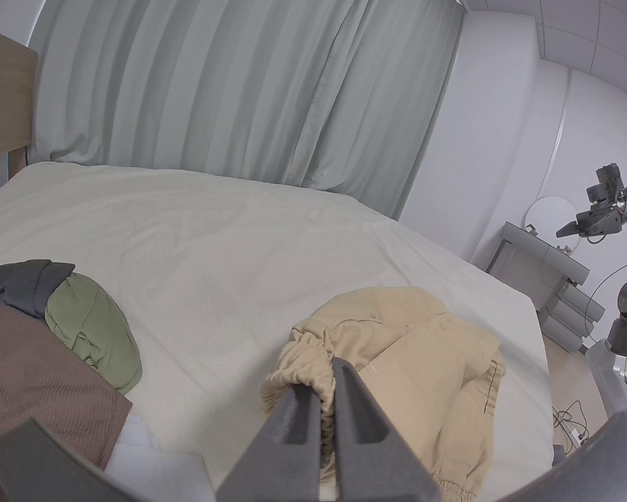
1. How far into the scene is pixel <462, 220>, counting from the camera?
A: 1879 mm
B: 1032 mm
A
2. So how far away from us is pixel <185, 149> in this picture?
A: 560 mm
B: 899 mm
B
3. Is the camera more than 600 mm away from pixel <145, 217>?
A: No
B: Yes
A
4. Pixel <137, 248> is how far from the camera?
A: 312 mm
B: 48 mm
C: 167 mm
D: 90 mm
A
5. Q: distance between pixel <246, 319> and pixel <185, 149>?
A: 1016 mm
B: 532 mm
A
